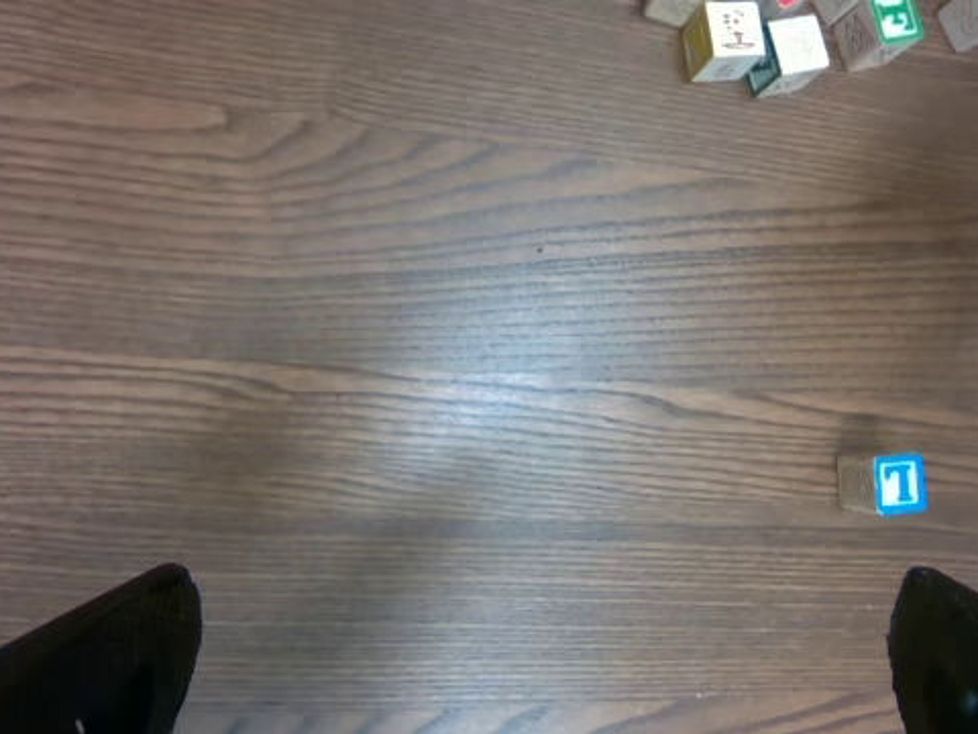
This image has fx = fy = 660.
Turning the camera which way, right or left, would fail to move the whitish block near (724, 29) toward the centre of the frame?

left

Stitching this image onto the left end of a panorama, would the whitish block near (724, 29) sit nearer the stitch line than the far edge?

yes

Would the cube near (797, 60) survive a crop that discards everything to the left of the gripper?

yes

